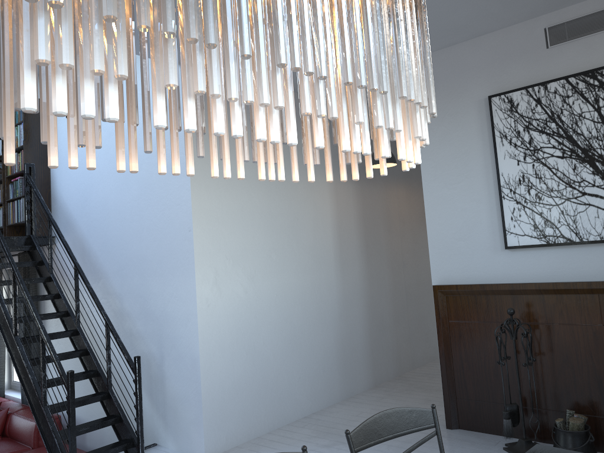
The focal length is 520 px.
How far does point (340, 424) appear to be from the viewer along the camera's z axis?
4.80m

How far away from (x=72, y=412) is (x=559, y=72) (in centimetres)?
449

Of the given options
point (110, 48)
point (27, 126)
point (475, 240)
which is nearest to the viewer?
point (110, 48)

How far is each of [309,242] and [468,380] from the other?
202 cm

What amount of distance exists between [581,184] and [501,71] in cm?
114

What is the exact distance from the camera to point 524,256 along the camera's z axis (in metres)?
4.17

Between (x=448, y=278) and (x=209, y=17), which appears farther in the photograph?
(x=448, y=278)

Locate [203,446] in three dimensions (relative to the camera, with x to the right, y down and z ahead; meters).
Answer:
(-0.79, 1.93, 4.20)

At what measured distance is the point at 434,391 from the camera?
5.67 m

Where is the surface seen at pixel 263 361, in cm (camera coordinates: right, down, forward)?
(-35, 143, 478)

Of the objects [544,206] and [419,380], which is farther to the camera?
[419,380]

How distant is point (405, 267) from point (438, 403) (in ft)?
6.70

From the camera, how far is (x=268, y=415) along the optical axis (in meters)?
4.75

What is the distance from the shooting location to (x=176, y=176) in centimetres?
453

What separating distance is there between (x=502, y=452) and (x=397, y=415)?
2.45m

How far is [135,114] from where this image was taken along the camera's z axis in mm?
730

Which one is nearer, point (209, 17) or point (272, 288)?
point (209, 17)

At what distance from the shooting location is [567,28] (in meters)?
4.00

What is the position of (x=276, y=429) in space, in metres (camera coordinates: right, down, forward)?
(-0.23, 2.05, 4.80)

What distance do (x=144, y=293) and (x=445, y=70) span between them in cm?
338

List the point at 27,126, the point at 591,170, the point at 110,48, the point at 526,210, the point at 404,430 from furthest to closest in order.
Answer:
the point at 27,126
the point at 526,210
the point at 591,170
the point at 404,430
the point at 110,48

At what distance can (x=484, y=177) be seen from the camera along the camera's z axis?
440 centimetres

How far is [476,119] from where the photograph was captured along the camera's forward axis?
4460mm
